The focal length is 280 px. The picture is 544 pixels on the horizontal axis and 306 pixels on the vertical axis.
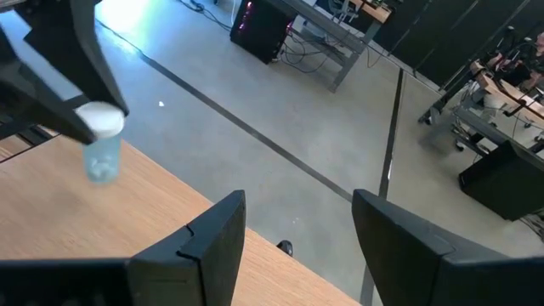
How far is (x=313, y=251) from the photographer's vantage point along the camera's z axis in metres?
1.509

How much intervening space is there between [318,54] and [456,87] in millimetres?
1610

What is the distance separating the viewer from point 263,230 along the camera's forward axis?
1460 mm

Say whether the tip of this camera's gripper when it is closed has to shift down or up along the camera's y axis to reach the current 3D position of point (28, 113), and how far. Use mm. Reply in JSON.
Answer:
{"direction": "up", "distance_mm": 41}

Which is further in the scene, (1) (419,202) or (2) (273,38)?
(2) (273,38)

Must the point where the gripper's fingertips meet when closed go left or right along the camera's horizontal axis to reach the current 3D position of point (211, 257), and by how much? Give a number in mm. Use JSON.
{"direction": "left", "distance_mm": 27}

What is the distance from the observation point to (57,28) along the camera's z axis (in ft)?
0.639

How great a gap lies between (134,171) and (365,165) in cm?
220.2

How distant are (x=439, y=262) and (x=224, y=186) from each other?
152.3 cm

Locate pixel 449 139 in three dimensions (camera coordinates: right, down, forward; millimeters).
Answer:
(2109, -166, 3374)

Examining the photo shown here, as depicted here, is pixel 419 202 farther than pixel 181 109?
Yes

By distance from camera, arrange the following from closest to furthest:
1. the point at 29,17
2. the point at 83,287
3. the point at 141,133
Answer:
1. the point at 83,287
2. the point at 29,17
3. the point at 141,133

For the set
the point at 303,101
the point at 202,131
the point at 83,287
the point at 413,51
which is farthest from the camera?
the point at 413,51

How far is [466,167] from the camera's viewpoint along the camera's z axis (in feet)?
10.249

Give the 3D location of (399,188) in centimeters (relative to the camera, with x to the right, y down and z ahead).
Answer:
(101.0, 29.0, 227.8)

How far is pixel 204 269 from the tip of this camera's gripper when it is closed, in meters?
0.055

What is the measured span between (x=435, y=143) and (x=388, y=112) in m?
0.668

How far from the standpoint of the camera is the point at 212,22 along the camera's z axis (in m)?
2.767

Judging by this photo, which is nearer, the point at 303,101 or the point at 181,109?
the point at 181,109

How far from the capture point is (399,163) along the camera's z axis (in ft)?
8.327

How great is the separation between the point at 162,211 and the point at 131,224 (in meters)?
0.027

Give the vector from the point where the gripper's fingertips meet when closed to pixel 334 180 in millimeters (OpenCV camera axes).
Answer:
(394, 177, 1870)

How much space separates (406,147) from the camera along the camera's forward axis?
9.198 feet

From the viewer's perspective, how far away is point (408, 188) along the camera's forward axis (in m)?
2.335

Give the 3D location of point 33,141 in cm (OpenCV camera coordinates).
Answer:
(-33.2, -1.6, 36.9)

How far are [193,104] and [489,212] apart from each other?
114.57 inches

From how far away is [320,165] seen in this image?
202.2cm
